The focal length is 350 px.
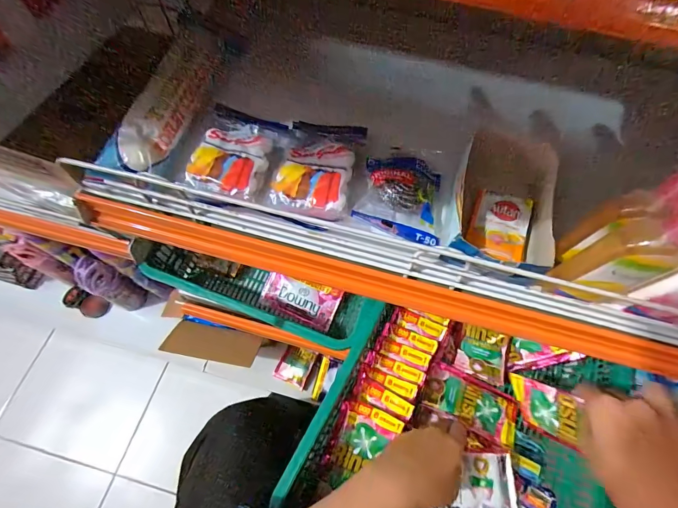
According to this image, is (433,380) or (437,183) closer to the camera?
(437,183)

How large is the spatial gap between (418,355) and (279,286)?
22.4 centimetres

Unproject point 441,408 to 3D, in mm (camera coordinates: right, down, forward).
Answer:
(134, 202, 450)

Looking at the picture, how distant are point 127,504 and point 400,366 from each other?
1.277m

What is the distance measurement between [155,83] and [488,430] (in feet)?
1.766

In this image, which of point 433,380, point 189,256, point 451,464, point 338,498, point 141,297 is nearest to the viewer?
point 338,498

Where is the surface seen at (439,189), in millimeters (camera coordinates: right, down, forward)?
(95, -60, 325)

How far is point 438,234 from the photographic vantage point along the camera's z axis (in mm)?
310

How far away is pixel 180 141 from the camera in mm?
316

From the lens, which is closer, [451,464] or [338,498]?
[338,498]

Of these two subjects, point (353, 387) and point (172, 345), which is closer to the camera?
point (353, 387)

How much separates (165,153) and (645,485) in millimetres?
454

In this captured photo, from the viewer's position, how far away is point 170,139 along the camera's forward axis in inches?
12.28

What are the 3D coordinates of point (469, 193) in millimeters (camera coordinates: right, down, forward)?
(122, -56, 321)

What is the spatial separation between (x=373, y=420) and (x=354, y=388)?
0.135ft

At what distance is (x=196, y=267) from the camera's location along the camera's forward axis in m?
0.541

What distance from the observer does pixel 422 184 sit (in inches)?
11.96

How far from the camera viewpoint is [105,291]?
696 millimetres

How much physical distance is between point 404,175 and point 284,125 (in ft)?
0.433

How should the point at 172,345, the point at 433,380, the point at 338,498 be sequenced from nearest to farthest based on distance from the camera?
the point at 338,498 < the point at 433,380 < the point at 172,345

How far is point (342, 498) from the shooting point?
0.991 ft

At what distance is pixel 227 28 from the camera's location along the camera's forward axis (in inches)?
14.14

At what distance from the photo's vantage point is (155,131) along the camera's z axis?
30.7cm
